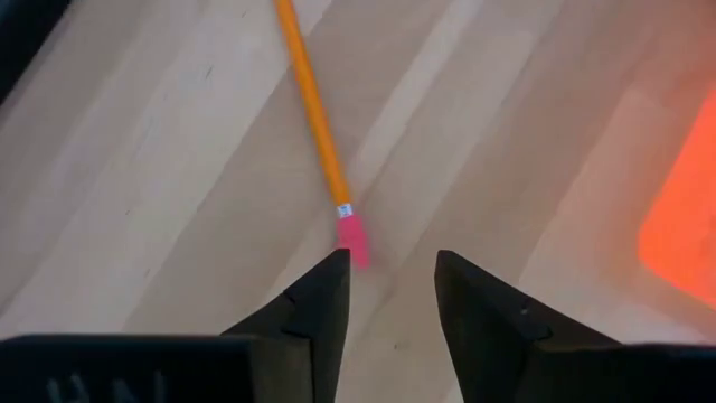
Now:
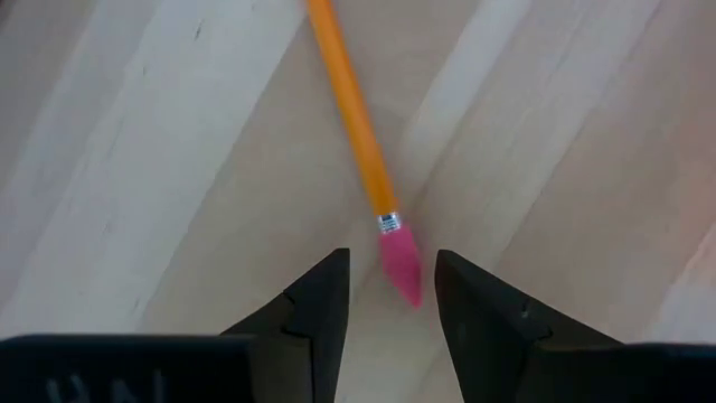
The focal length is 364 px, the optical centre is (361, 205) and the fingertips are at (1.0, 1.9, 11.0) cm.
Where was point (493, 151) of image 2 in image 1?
[420, 161]
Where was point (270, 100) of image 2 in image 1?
[261, 123]
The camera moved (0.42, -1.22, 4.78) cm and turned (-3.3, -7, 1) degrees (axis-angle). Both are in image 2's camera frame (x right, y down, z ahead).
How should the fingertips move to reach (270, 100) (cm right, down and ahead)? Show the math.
Same point in image 1: (261, 123)
Lens distortion: small
Corrected for the turn = (261, 123) rotated by (3.3, 7, -1) degrees = (305, 104)
Shift in x = 305 - 270 = 35 px
Pixels from centre = 305 - 361 = -56 px
Depth = (focal length * move right - pixels from centre * move ahead) / shift = (364 * 0.42 - (-56) * 4.78) / 35 = (152.88 - (-267.68)) / 35 = 420.56 / 35 = 12.0 cm
Right of the camera = (x - centre x) * depth / focal length = (270 - 361) * 12.0 / 364 = -3.0 cm
Down from the camera = (y - centre y) * depth / focal length = (100 - 205) * 12.0 / 364 = -3.5 cm
Offset = (right, down, depth) - fingertips = (-3.0, -3.5, 12.0) - (1.0, 1.9, 11.0) = (-4.0, -5.4, 1.0) cm
If I closed now, would that point be between the fingertips? no
